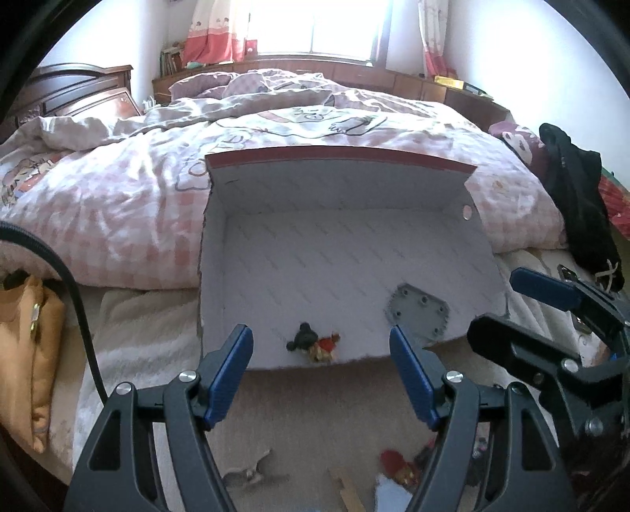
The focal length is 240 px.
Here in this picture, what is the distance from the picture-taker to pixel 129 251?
8.09 inches

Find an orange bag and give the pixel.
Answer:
(28, 347)

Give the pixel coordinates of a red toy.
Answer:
(398, 468)

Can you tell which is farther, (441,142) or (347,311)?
(441,142)

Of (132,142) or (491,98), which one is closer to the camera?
(132,142)

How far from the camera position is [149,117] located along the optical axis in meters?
0.382

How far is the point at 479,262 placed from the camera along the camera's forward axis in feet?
0.756

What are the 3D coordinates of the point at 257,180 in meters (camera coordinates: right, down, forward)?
(-0.057, -0.077, 0.208)

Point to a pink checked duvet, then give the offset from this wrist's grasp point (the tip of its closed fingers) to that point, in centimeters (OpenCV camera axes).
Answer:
(117,205), offset (-25.1, -10.8, 8.5)

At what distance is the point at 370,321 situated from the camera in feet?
0.711

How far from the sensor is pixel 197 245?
0.749 feet

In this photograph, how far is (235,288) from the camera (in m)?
0.218

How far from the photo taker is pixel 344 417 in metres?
0.166

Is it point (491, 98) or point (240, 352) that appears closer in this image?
point (240, 352)

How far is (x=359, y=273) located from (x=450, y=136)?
0.358 m

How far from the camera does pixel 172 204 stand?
233 millimetres

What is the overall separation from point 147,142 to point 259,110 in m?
0.232

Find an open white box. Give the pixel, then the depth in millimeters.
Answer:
(347, 196), 252 millimeters

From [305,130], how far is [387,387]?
36.2 centimetres

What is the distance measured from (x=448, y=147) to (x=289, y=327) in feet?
1.264

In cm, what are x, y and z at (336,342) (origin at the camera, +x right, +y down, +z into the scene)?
(1.5, 6.8, 20.4)
